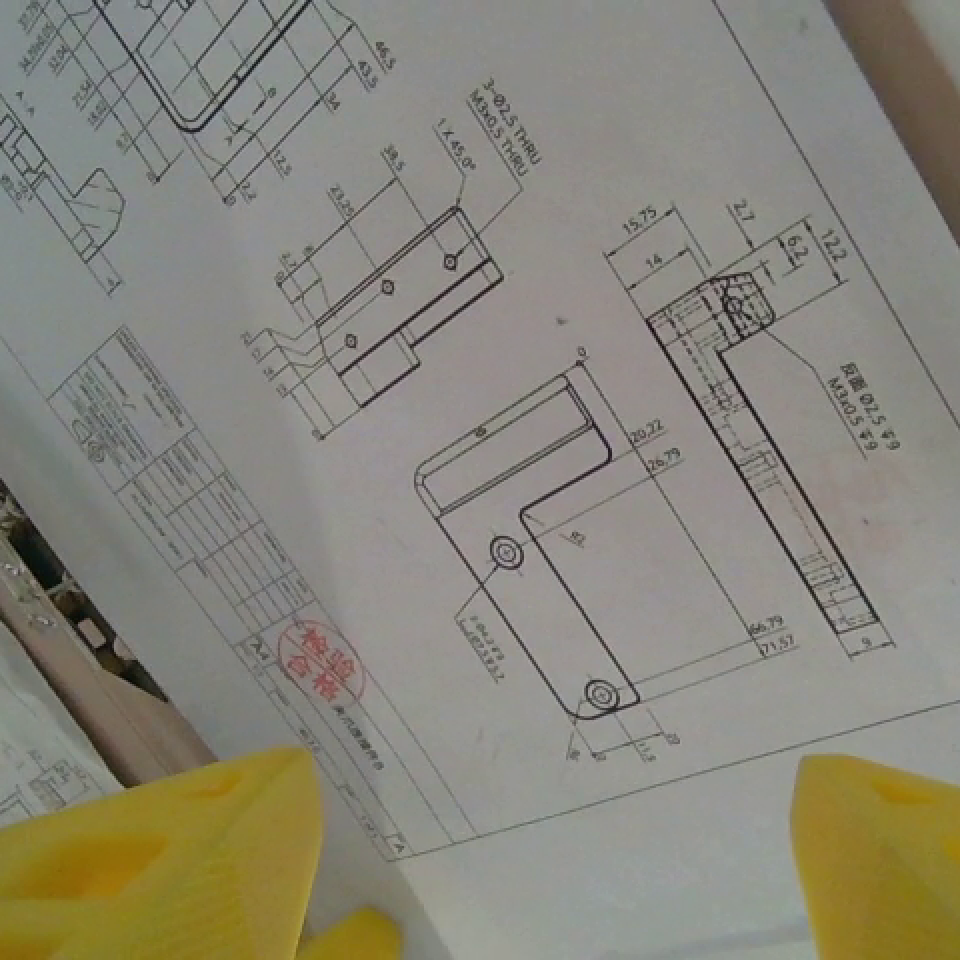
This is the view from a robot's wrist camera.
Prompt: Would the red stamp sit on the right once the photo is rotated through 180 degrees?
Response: Yes

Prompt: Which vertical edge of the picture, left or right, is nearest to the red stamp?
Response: Left

